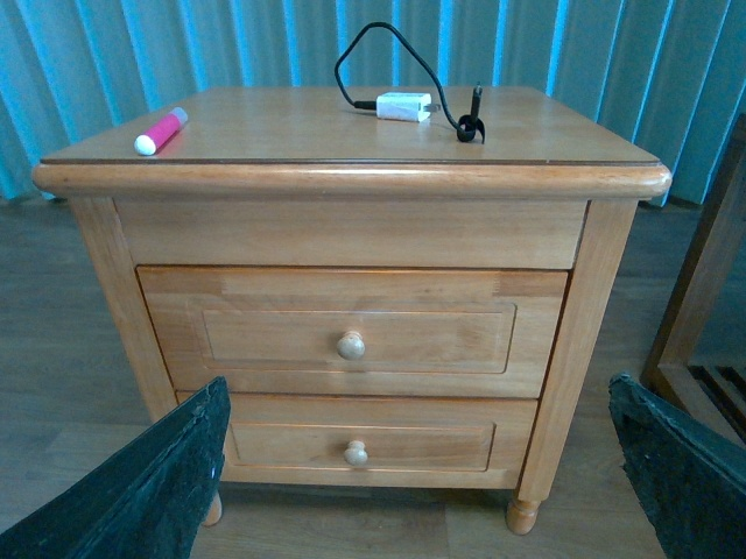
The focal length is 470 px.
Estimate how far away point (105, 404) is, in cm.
82.8
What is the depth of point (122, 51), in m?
1.408
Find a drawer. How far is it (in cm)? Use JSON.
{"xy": [350, 331], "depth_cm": 42.3}
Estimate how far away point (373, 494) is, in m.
0.663
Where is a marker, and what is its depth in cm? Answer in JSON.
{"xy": [161, 131], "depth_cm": 38.3}
